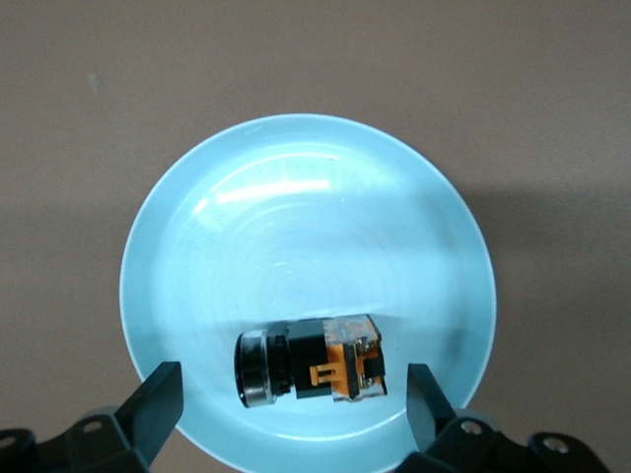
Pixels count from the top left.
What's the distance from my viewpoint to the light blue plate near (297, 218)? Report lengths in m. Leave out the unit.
0.194
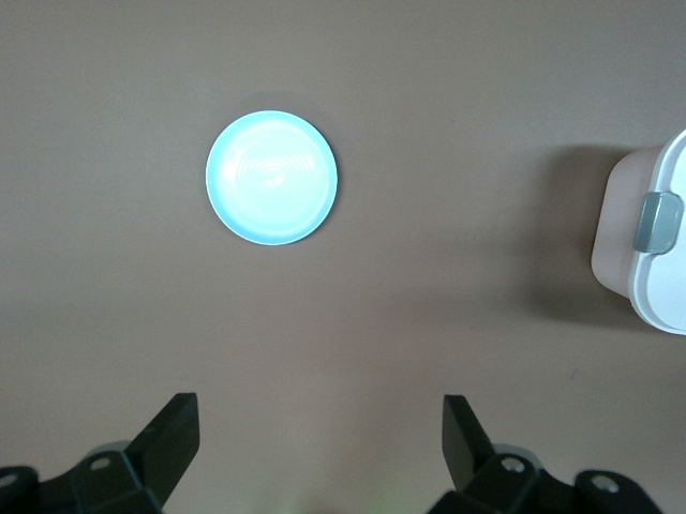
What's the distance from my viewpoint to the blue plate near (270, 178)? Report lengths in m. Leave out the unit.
0.591
